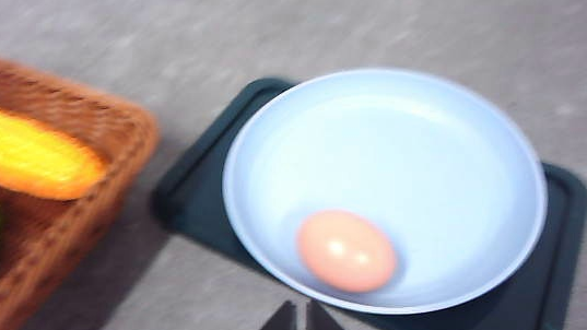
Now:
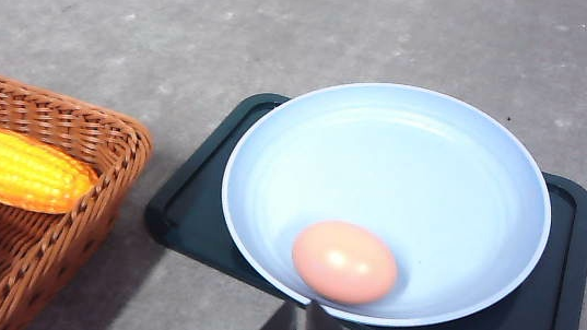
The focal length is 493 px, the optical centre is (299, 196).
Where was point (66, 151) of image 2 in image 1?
[74, 137]
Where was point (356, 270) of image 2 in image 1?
[356, 260]
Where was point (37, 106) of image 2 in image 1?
[45, 93]
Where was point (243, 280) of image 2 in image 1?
[245, 266]
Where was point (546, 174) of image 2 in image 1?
[544, 164]
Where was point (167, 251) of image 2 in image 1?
[173, 236]
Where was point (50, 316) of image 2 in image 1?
[62, 297]
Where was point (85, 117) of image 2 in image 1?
[92, 105]
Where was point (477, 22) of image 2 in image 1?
[484, 2]
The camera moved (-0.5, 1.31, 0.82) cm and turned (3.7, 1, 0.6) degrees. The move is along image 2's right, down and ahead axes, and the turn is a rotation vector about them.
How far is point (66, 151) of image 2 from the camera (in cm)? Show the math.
In image 1: (74, 137)
Lens distortion: small
With the camera's turn undone = (74, 137) rotated by (-3.7, -1, -0.6) degrees = (64, 171)
Shift in y = 171 - 151 = 20 px
Pixels from centre = 171 - 196 = -25 px
Depth = (focal length · move down - pixels from centre · move ahead) / shift = (493 · 1.31 - (-25) · 0.82) / 20 = (645.83 - (-20.5)) / 20 = 666.33 / 20 = 33.3 cm
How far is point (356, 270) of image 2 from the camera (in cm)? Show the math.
In image 1: (356, 260)
Lens distortion: small
With the camera's turn undone = (356, 260) rotated by (-3.7, -1, -0.6) degrees = (349, 292)
Shift in y = 292 - 270 = 22 px
Pixels from centre = 292 - 196 = 96 px
Depth = (focal length · move down - pixels from centre · move ahead) / shift = (493 · 1.31 - 96 · 0.82) / 22 = (645.83 - 78.72) / 22 = 567.11 / 22 = 25.8 cm
